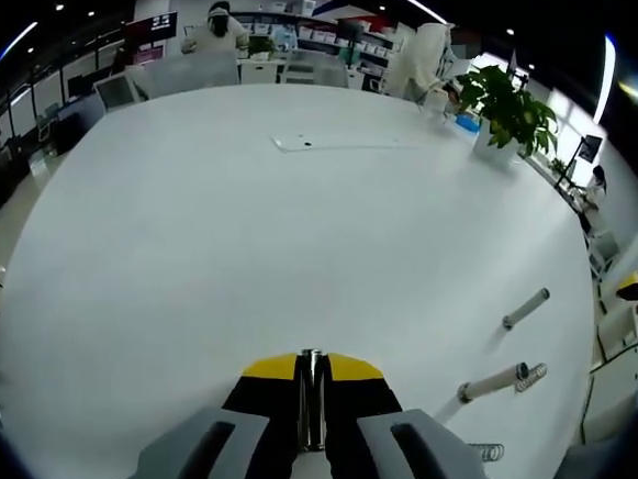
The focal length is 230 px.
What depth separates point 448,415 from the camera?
0.356ft

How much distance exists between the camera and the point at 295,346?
13.6 centimetres

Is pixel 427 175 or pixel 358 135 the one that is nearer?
pixel 427 175

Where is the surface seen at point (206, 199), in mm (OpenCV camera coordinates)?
(-114, -42, 216)

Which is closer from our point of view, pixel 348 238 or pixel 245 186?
pixel 348 238

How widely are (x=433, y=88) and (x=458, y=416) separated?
95.3 cm

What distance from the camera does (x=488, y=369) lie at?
0.440 feet

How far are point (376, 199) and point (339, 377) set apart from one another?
21.9 centimetres

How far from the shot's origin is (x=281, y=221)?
0.21 meters

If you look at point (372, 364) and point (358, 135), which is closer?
point (372, 364)

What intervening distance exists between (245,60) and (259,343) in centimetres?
304.6

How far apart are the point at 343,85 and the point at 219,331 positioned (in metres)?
2.48

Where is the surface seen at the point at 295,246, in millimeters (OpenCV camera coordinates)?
(-19, 6, 194)

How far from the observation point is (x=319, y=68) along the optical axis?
2.03 meters

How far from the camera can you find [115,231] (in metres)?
0.17

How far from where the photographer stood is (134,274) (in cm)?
14.3

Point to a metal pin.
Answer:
(313, 397)

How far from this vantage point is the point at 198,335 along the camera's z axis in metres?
0.13
